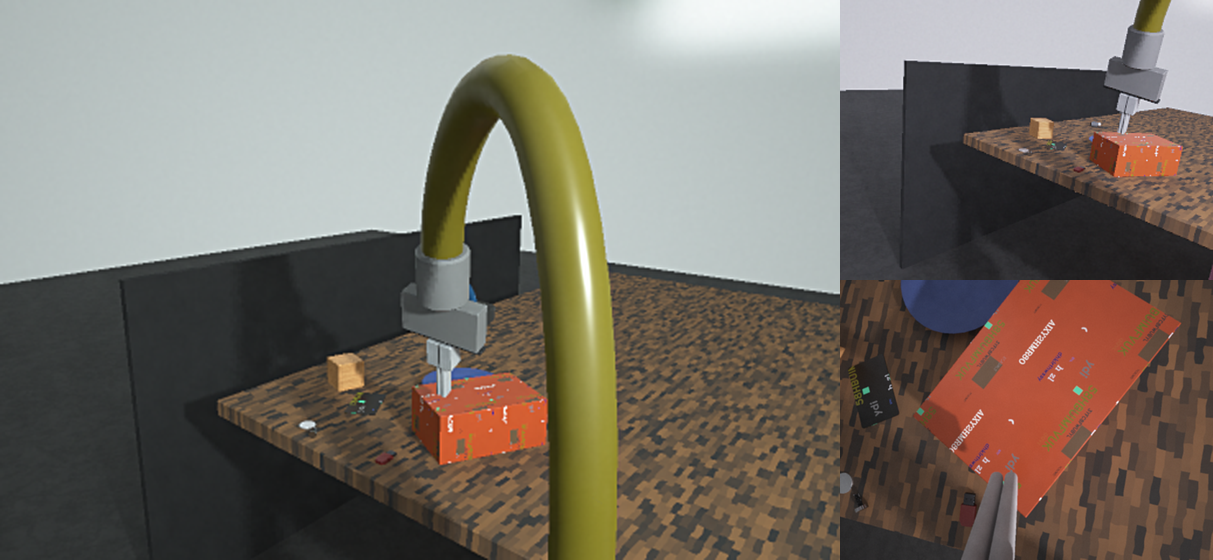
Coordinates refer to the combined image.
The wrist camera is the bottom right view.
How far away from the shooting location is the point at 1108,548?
180mm

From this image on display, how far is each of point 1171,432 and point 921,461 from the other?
0.283m

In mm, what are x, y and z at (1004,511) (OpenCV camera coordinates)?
(-8, 35, 67)

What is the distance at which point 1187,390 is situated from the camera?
0.603 ft

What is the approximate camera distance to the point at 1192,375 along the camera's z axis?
0.604 feet

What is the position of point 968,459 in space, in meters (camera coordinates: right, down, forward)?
(-0.043, 0.029, 0.128)

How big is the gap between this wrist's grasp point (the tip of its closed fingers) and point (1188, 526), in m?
0.201

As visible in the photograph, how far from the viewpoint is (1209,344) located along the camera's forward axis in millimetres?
185

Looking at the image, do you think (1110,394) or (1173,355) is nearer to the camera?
(1110,394)

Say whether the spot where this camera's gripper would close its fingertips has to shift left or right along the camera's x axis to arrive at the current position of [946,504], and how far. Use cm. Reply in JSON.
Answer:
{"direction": "left", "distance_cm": 8.1}

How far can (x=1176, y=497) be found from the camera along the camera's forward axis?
17.6 cm

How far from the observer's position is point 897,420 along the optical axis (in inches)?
8.61

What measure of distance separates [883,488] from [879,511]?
2.7 cm

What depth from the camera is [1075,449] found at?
12.0cm

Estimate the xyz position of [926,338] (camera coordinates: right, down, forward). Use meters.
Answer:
(-0.129, -0.105, 0.224)

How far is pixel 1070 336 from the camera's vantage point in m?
0.127

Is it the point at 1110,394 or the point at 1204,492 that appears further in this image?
the point at 1204,492

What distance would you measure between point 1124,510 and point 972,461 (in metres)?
0.163

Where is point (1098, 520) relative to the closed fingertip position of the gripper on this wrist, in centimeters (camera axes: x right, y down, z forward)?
(8.8, 6.7, 8.5)

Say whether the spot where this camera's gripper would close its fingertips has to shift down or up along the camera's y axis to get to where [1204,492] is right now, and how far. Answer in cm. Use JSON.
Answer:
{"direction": "down", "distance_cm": 3.4}

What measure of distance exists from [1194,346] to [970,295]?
26.3 cm

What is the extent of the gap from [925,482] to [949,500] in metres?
0.037

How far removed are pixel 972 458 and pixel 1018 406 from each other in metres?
0.051

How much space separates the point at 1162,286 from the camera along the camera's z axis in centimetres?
19.5
